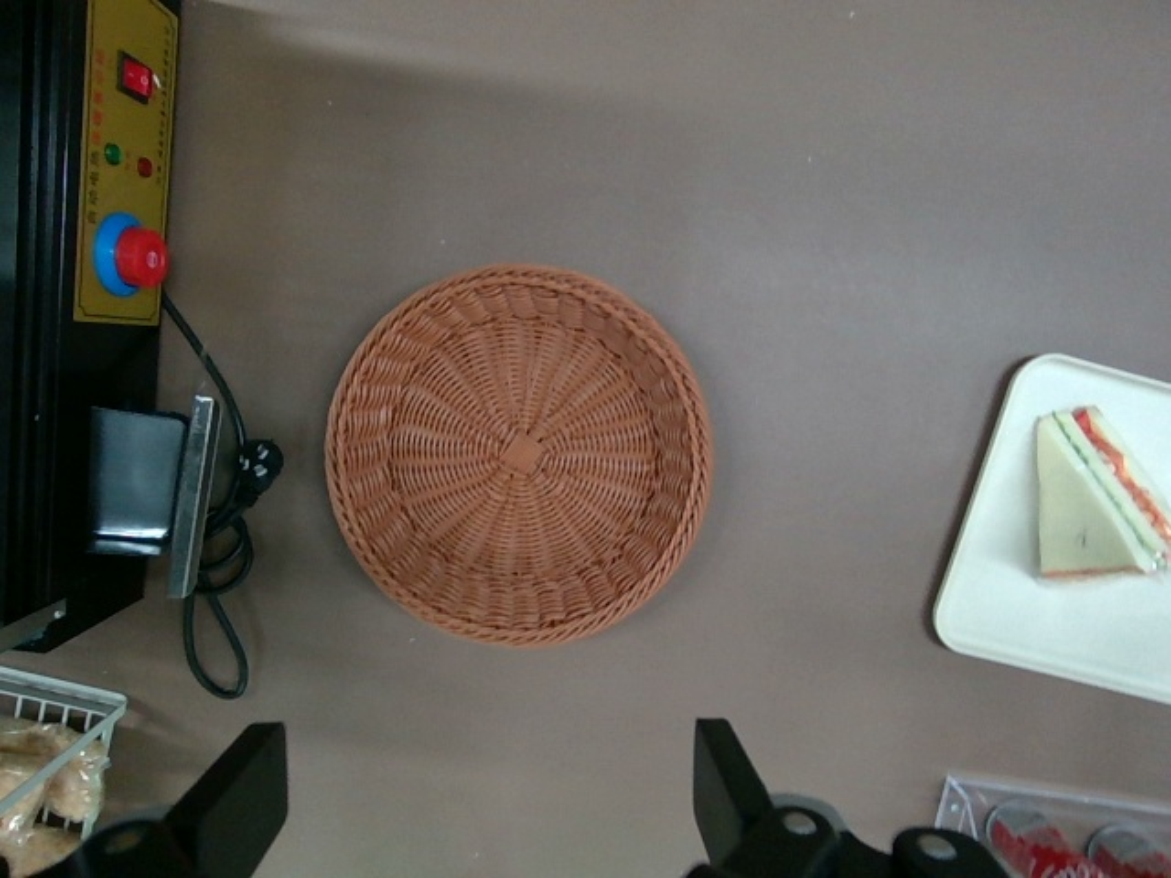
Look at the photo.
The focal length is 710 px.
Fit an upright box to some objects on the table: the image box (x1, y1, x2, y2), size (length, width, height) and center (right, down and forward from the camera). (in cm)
- round wicker basket: [326, 265, 712, 646]; [28.0, 27.8, 5.6]; [-5.0, 1.3, 56.0] cm

